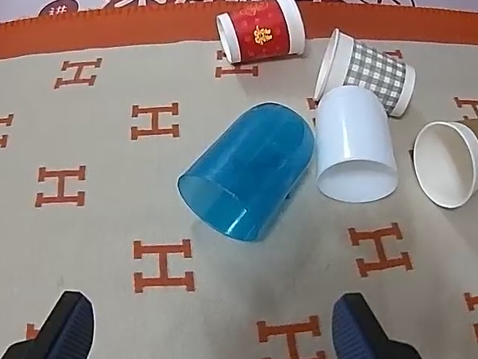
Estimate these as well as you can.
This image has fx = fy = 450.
1. With the camera looking straight north, which compass direction, west or east, leads from the grey checked paper cup at (349, 62) toward the red paper cup at (260, 29)? Return JSON.
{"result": "west"}
2. To close the gap between the white plastic cup at (354, 142) and the red paper cup at (260, 29) by moving only the white plastic cup at (354, 142), which way should the arm slide it in the image, left or right? Return JSON.
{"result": "left"}
3. To bring the white plastic cup at (354, 142) toward the blue cup at (240, 184), should the gripper drag it rightward in the image? Return JSON.
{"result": "no"}
4. Suppose the image is rotated so its left edge becomes the top edge. Would the grey checked paper cup at (349, 62) be above or below the blue cup at (240, 184)? Return JSON.
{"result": "below"}
